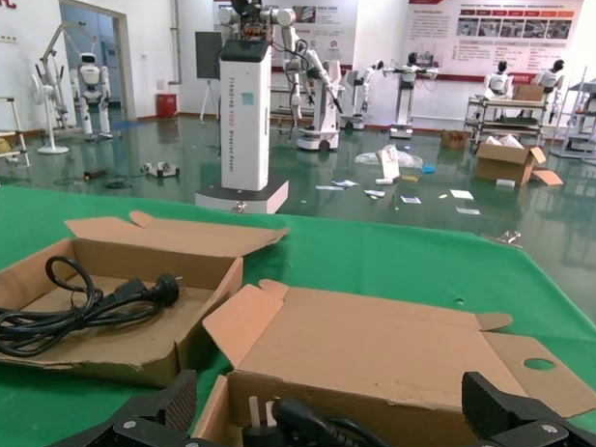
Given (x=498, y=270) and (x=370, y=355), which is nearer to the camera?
(x=370, y=355)

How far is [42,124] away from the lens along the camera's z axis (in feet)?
17.464

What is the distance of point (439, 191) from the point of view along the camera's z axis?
3.957 metres

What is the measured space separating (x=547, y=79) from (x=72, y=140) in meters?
6.942

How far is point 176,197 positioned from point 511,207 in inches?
124.28

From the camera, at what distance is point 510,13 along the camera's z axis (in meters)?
5.755

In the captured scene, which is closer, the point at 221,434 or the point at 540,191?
the point at 221,434

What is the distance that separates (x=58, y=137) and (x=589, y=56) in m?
8.033

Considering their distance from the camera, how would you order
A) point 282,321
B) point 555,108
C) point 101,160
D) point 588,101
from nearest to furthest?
point 282,321 → point 101,160 → point 588,101 → point 555,108

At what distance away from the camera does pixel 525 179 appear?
14.256 ft

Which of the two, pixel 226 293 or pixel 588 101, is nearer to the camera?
pixel 226 293

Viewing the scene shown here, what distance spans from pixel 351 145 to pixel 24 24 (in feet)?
15.472

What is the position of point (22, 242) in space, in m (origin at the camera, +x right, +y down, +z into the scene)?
(-0.452, 0.032, 0.618)

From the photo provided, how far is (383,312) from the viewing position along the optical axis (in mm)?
438

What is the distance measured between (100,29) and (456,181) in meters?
6.027

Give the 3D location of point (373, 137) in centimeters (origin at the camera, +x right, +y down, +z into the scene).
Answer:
(129.5, -147.8, 649.9)

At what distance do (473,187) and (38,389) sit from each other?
4403 mm

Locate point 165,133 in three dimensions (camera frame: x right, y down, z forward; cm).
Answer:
(-217.1, -147.4, 620.9)

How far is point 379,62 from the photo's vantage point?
6.248 metres

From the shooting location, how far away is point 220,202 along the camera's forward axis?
2481 millimetres

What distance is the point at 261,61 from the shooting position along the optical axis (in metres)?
2.419

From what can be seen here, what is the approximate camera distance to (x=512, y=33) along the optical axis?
19.094 feet

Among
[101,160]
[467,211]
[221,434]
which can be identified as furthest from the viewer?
[101,160]
